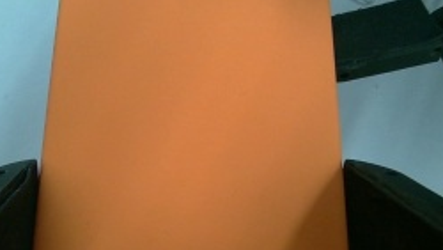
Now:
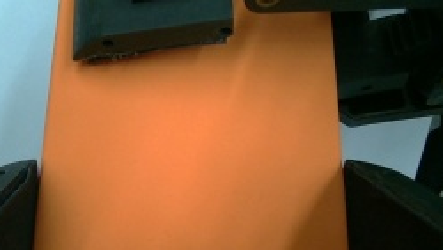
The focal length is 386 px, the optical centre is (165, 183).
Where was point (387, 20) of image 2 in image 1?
moved
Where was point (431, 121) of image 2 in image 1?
out of view
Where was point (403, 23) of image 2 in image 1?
moved
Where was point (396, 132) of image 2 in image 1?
out of view
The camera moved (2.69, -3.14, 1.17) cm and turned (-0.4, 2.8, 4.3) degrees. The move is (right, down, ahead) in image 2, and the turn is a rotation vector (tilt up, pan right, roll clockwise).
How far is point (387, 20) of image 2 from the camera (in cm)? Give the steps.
In image 1: it moved, so can't triangulate
Depth by eye ~ 11.6 cm
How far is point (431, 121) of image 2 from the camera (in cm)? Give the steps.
In image 1: out of view, so can't triangulate
Depth by eye ~ 24.6 cm
